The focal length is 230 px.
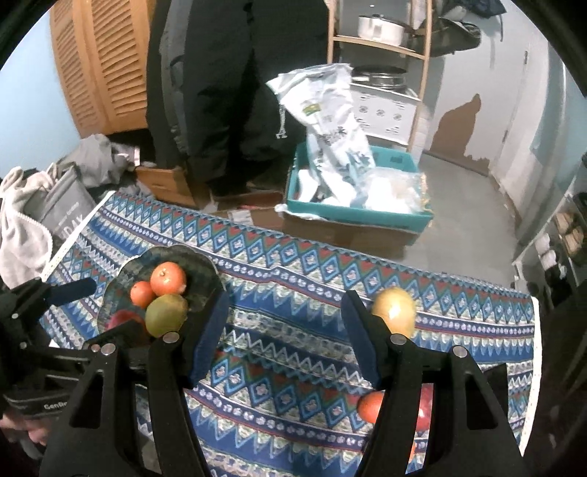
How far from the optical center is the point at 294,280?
13.12 inches

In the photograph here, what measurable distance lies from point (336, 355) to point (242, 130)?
59.3cm

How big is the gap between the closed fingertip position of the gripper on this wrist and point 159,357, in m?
0.08

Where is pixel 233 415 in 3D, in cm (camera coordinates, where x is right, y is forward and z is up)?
(-6.2, 21.1, -22.0)

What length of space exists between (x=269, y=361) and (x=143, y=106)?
855mm

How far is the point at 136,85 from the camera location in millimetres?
525

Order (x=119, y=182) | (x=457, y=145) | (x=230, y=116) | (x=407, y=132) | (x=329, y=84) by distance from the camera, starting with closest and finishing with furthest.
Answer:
(x=329, y=84) < (x=230, y=116) < (x=407, y=132) < (x=119, y=182) < (x=457, y=145)

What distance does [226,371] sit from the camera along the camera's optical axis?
10.35 inches

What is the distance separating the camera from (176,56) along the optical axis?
0.38m

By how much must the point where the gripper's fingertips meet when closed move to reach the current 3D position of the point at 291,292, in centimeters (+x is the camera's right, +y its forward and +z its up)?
(1.1, 19.5, -4.3)

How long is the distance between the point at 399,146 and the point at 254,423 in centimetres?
77.9

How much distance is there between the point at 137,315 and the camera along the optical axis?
290 mm

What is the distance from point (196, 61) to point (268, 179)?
1.755ft

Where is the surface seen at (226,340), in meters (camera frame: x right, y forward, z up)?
(-0.082, 0.297, -0.149)

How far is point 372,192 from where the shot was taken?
0.50m

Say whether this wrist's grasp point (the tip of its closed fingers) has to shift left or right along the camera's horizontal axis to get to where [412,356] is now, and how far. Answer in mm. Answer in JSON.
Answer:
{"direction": "right", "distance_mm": 40}

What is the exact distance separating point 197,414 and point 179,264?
24.4 cm

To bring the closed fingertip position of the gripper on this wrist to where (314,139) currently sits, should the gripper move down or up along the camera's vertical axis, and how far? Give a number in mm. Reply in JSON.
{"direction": "up", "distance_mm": 259}

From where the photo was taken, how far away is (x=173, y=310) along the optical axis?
0.915ft

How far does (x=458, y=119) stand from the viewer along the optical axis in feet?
3.31

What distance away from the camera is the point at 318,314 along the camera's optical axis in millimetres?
313

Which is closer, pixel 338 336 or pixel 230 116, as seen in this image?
pixel 338 336

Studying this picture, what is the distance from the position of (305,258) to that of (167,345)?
0.29 metres

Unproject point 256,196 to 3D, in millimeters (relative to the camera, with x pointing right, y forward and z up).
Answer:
(-101, 818, 149)

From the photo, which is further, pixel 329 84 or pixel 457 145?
pixel 457 145

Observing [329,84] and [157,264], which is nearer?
[157,264]

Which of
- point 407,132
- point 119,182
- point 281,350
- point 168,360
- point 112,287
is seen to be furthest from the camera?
point 119,182
